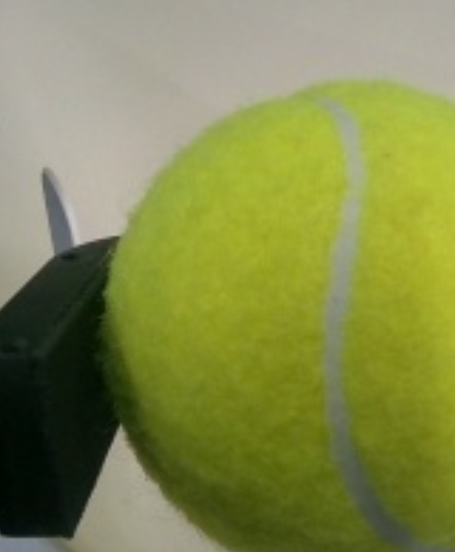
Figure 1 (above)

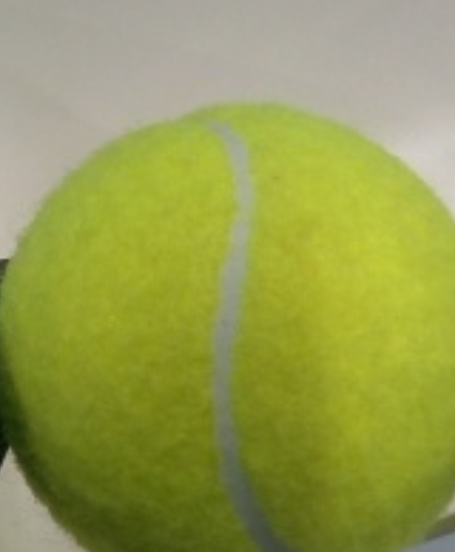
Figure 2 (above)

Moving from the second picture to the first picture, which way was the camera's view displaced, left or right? Left.
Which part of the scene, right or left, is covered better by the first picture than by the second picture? Left.
